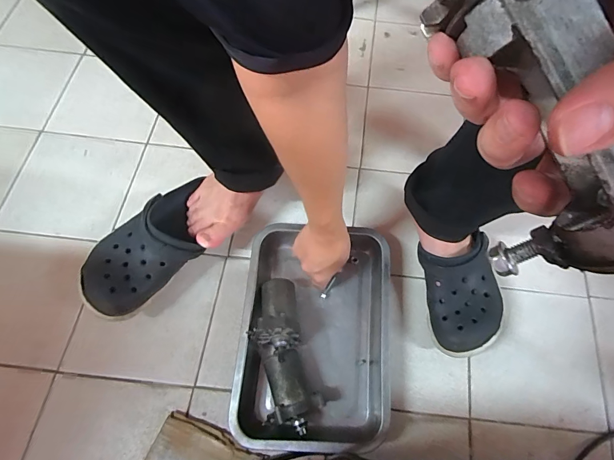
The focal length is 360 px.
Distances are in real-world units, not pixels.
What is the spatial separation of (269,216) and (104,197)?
29.3 centimetres

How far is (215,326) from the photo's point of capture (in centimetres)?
57.8

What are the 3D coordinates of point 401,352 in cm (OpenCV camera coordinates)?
(14.7, 18.9, 54.8)

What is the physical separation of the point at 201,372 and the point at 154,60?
419mm

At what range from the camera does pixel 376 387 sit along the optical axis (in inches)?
19.82

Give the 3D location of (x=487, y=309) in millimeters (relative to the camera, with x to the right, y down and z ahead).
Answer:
(260, 114, 496)

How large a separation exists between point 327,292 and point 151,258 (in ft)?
0.863

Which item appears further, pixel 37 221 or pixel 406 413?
pixel 37 221

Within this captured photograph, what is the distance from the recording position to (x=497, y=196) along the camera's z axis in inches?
14.77

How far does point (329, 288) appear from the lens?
0.585m

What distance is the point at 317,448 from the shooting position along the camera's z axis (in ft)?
1.529

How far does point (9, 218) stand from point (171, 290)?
0.326 meters

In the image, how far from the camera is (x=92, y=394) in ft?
1.834

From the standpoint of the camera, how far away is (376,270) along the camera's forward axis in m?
0.581

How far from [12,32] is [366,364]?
1020 mm

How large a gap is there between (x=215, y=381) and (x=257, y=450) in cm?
11.0

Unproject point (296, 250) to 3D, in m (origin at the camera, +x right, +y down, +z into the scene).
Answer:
(-0.014, 0.031, 0.547)

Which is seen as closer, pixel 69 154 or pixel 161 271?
pixel 161 271

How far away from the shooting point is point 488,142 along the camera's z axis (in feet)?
0.401

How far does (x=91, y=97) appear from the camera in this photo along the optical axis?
76.7cm

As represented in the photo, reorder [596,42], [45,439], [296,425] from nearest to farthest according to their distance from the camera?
[596,42]
[296,425]
[45,439]

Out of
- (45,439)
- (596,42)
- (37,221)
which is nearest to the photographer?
(596,42)

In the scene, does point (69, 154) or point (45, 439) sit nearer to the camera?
point (45, 439)
